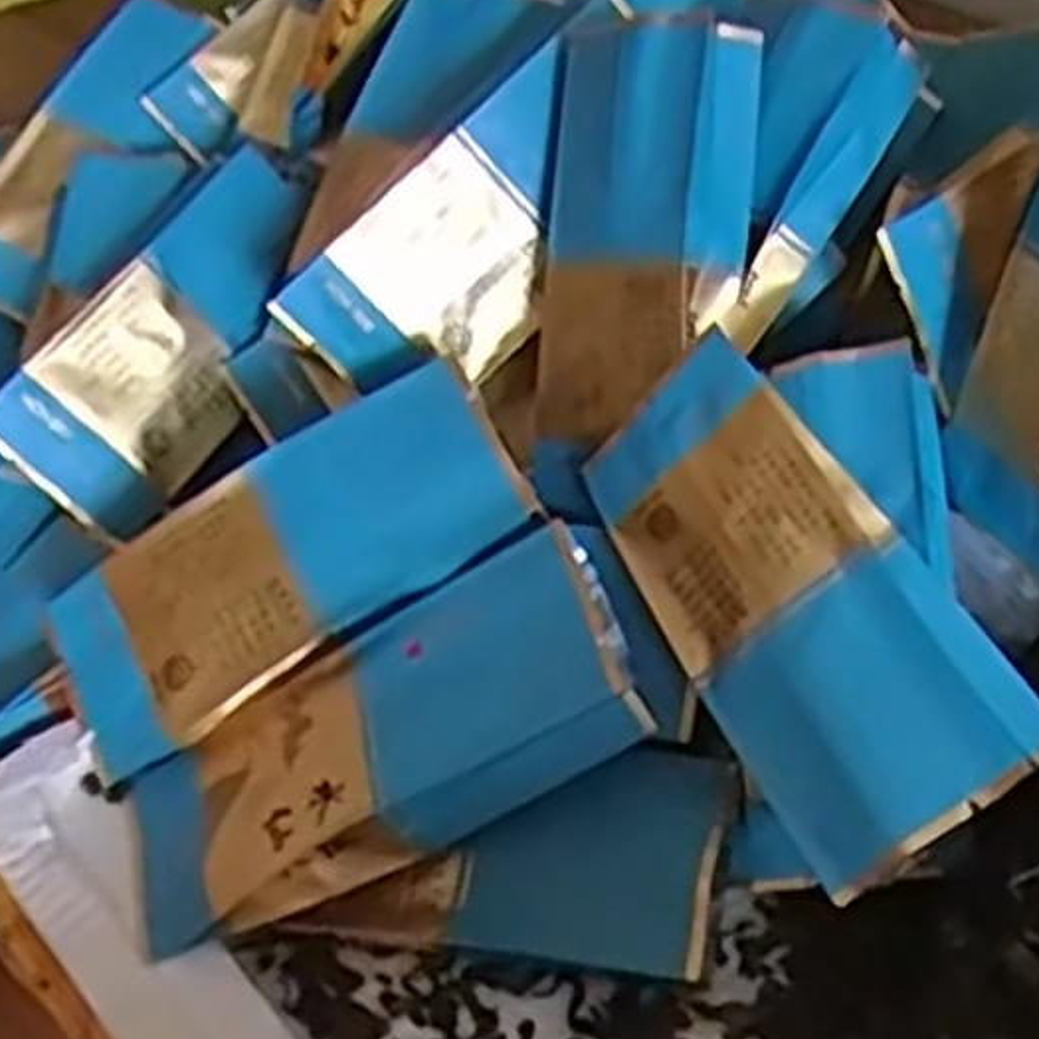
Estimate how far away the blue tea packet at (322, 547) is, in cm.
38.8
